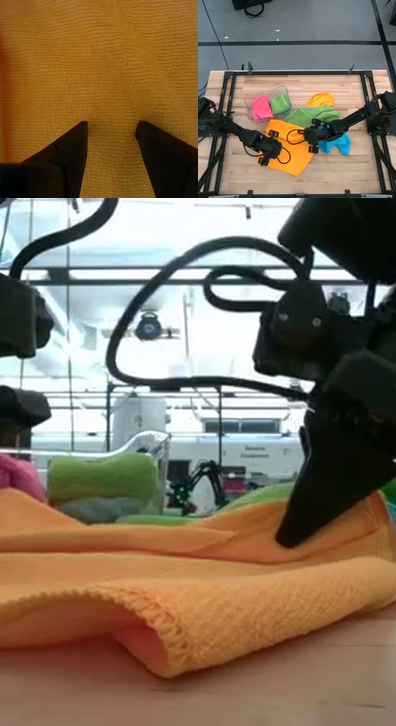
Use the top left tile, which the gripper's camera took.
**With depth held fixed, what translation aligns the gripper with the orange towel at x=110, y=82?**
0.2 in to the left, then 1.2 in up

**Could you estimate how far the orange towel at x=110, y=82 is from the camera?**
4.1 in

